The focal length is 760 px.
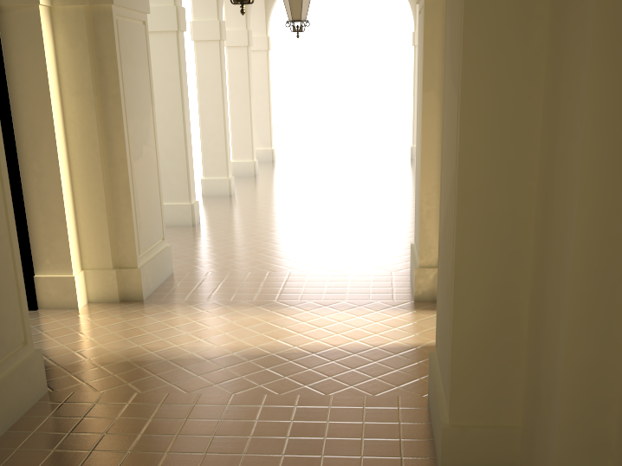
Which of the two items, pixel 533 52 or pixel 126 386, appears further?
pixel 126 386

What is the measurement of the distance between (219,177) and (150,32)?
16.2 ft

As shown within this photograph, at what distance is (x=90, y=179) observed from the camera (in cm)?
955

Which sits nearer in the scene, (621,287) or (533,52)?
(621,287)

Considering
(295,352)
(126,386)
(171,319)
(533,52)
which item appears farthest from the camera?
(171,319)

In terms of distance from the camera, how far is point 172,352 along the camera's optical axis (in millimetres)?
7871

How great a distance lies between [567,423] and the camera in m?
3.99

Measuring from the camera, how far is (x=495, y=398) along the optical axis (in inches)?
198

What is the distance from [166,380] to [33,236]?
3.39 meters

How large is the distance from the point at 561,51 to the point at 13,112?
6.94m

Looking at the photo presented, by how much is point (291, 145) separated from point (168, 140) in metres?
18.0

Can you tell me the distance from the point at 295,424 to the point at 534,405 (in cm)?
218

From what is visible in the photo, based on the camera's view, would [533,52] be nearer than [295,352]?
Yes

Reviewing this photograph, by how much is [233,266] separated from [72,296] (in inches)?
110

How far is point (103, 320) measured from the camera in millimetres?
9065

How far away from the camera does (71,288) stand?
31.1 ft

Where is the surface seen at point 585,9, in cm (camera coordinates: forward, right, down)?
(375, 129, -104)

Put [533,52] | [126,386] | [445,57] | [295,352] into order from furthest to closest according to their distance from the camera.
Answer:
[295,352] > [126,386] > [445,57] > [533,52]

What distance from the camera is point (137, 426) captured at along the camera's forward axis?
20.1 ft

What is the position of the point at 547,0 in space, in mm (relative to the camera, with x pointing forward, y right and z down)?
(4542, 1353, -1314)

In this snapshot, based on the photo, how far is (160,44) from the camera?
14.4 metres

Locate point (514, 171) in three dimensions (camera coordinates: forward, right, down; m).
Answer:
(4.74, 1.25, -0.37)

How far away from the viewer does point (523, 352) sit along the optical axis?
4.96 meters
